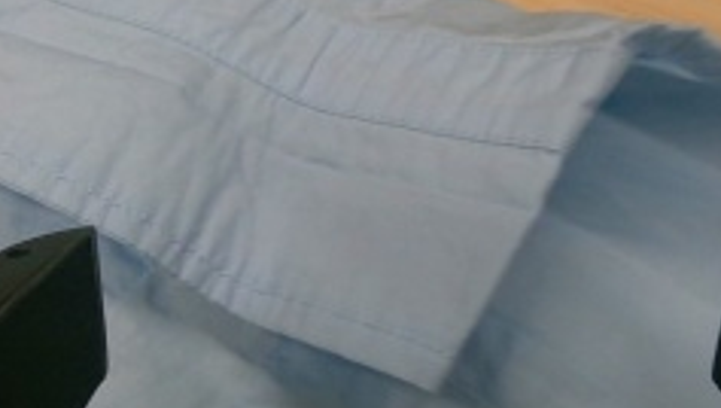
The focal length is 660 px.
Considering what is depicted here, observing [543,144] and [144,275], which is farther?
[144,275]

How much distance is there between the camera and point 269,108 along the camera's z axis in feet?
0.47

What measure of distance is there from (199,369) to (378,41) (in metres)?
0.08

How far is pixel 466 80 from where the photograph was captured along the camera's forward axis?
0.444 feet

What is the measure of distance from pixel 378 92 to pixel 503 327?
0.06 metres

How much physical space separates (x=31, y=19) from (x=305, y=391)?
10.3 centimetres

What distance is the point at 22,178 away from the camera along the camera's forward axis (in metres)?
0.13

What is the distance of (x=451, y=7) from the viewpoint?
6.69 inches

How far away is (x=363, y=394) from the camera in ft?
0.43

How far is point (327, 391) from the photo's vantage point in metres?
0.13

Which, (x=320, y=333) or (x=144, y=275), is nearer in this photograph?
(x=320, y=333)

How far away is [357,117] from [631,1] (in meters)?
0.10

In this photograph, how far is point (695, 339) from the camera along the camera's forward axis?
14.0 centimetres

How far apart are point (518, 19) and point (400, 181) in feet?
0.21

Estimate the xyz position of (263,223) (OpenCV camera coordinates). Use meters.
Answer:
(-0.020, 0.004, 0.136)

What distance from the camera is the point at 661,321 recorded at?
14.1cm

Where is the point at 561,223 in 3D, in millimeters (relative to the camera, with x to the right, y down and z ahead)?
(46, 5, 152)

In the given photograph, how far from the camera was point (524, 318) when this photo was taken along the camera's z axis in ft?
0.46

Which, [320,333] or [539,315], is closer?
[320,333]

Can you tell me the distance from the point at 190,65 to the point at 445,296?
0.250 ft

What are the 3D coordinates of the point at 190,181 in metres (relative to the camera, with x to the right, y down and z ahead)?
(-0.035, -0.005, 0.133)
